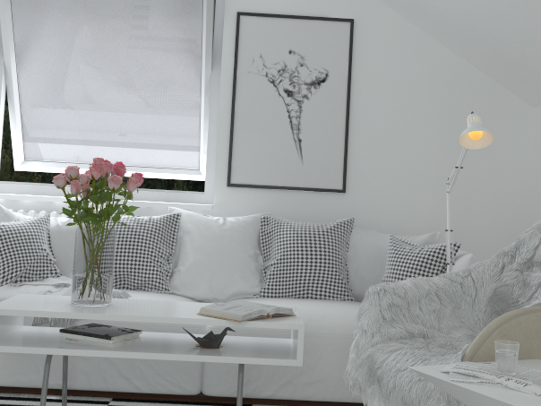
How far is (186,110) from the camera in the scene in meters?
5.12

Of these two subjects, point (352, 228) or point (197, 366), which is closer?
point (197, 366)

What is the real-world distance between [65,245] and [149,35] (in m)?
1.41

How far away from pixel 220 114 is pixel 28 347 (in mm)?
2164

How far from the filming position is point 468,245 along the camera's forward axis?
4.86 meters

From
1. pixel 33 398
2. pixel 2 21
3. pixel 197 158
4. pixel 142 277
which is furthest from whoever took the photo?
pixel 197 158

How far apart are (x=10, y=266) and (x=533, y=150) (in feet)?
10.2

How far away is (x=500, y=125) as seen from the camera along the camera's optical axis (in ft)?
15.9

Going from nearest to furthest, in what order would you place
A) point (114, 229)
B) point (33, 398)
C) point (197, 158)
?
point (114, 229), point (33, 398), point (197, 158)

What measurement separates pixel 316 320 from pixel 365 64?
1771 millimetres

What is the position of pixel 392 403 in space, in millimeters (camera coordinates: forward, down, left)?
(2775, 686, -420)

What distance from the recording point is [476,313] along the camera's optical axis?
3.16 meters

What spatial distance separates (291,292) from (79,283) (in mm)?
1338

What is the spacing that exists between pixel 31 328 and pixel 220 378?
892mm

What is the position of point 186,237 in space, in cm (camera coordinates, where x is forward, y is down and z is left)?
(437, 18, 46)

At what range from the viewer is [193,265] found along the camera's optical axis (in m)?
4.25

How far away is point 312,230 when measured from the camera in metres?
4.36

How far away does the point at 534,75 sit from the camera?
171 inches

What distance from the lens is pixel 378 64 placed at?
15.9 ft

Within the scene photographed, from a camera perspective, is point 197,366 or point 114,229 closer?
point 114,229

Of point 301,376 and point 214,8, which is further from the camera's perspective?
point 214,8

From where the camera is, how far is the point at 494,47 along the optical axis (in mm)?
4330

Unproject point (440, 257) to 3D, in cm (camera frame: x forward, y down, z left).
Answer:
(396, 27, -84)
